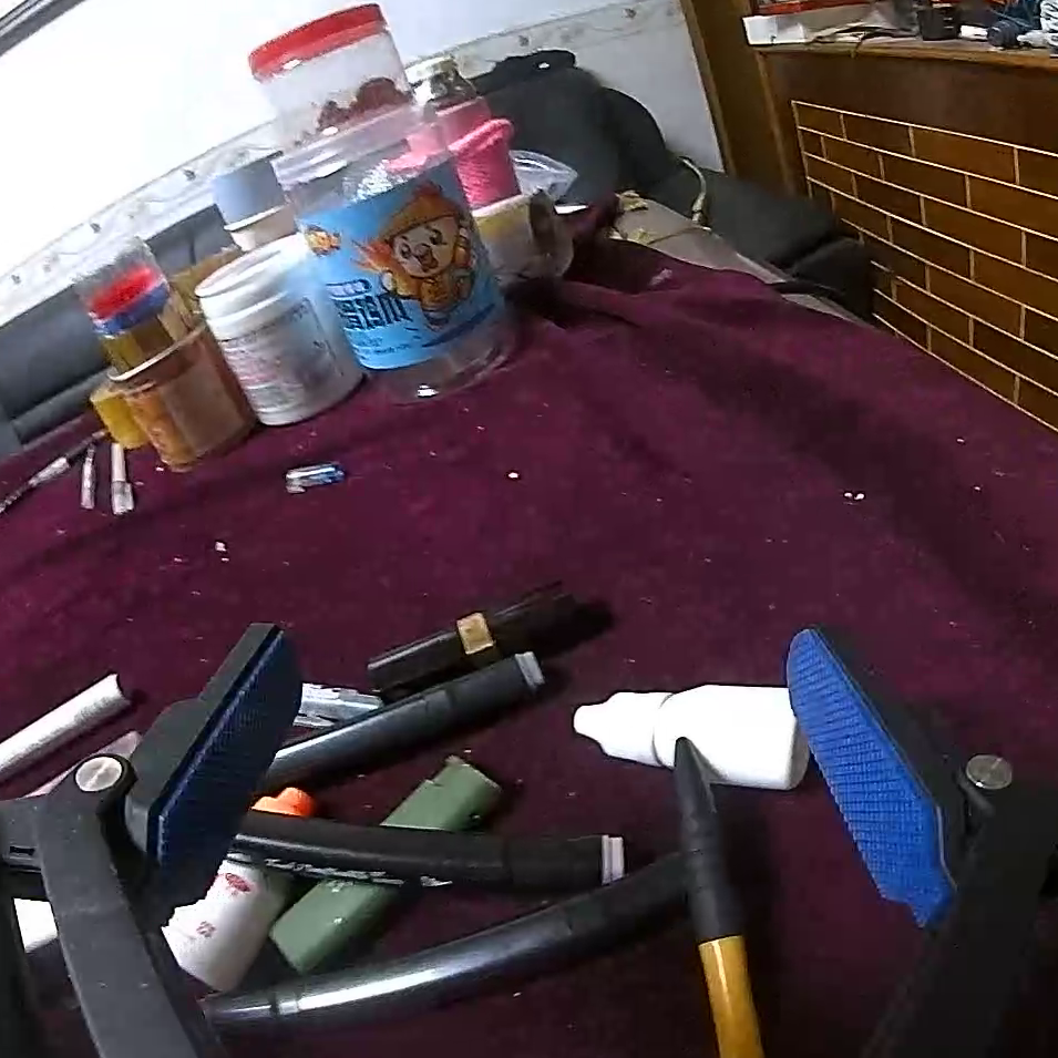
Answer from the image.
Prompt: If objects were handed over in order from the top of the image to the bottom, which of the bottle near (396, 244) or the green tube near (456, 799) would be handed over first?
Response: the bottle

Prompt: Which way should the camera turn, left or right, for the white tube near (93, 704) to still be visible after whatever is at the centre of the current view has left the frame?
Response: left

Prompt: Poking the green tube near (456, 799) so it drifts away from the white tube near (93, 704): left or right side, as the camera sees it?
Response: left

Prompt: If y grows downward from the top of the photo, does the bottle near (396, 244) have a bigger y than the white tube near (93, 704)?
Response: no

